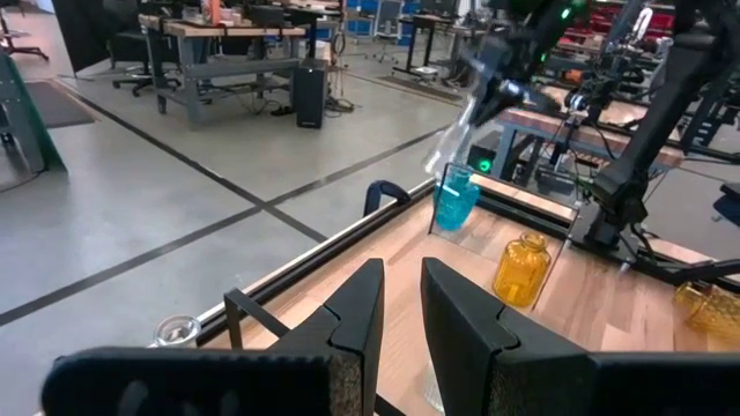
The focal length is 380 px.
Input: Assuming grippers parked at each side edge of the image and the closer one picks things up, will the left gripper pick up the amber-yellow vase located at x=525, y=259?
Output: no
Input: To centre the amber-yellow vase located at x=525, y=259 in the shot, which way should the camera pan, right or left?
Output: right
